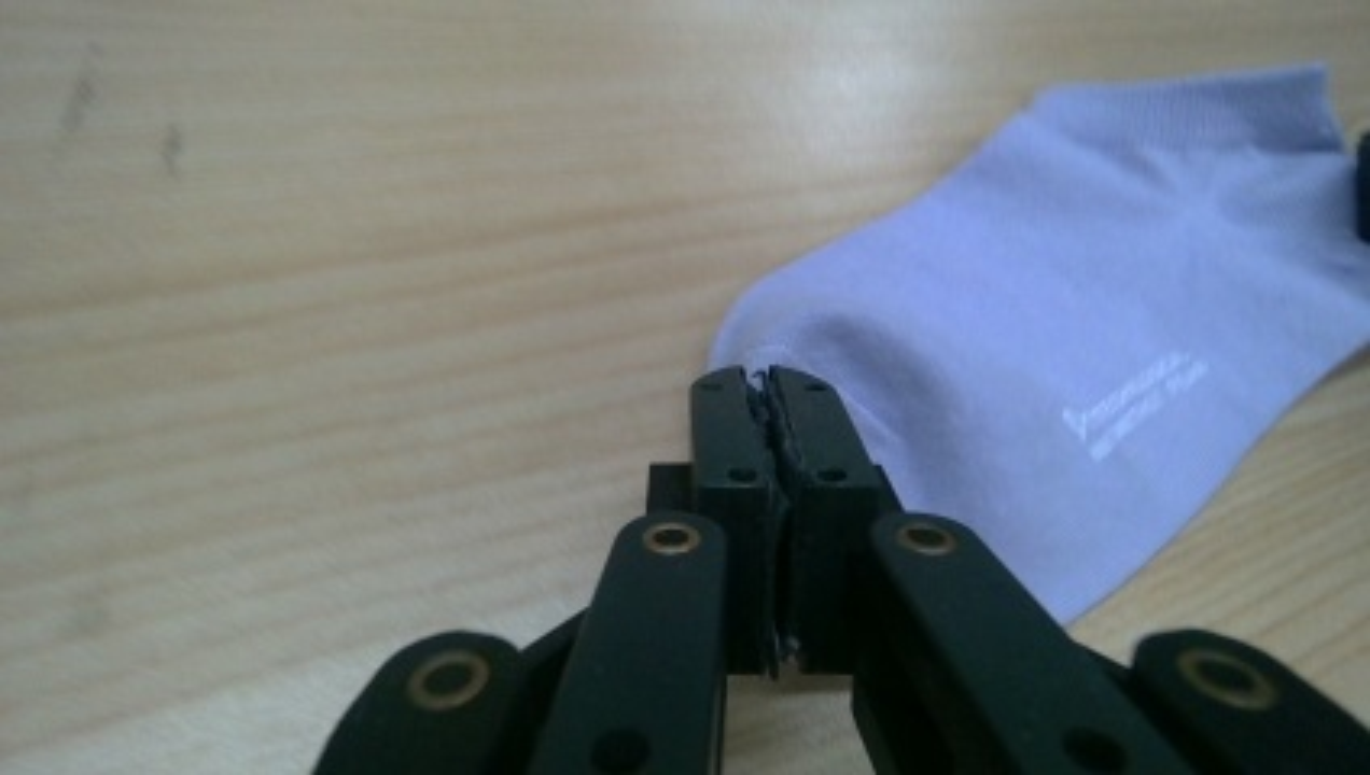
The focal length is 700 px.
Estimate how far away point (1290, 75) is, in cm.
16.8
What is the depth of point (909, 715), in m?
0.065
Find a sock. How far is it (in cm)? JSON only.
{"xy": [1067, 330], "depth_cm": 13.2}
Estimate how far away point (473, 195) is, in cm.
15.1
